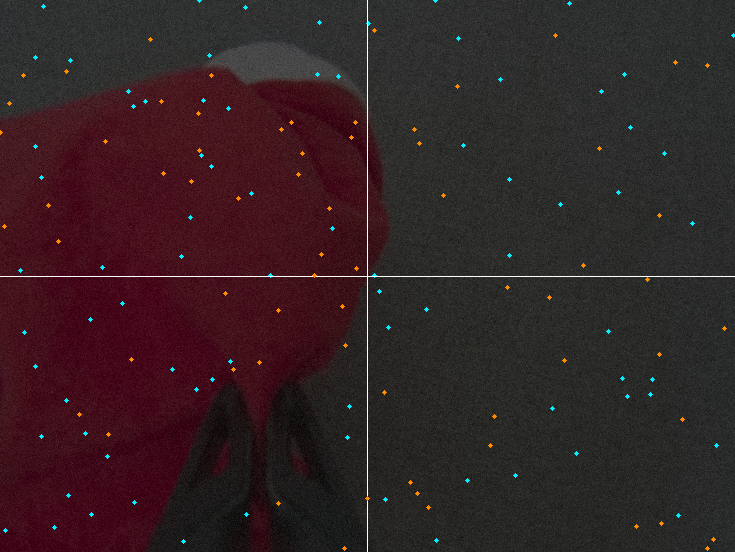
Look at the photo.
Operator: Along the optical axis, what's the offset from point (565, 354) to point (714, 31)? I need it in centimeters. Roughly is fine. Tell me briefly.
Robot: Along the optical axis, point (714, 31) is offset behind point (565, 354) by 7 cm.
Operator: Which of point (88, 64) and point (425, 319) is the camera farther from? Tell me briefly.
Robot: For point (88, 64) versus point (425, 319), the deeper object is point (88, 64).
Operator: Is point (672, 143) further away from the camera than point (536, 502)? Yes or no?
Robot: Yes.
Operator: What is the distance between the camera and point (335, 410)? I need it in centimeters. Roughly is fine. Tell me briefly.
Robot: Along the camera's viewing axis, point (335, 410) is 20 cm out.
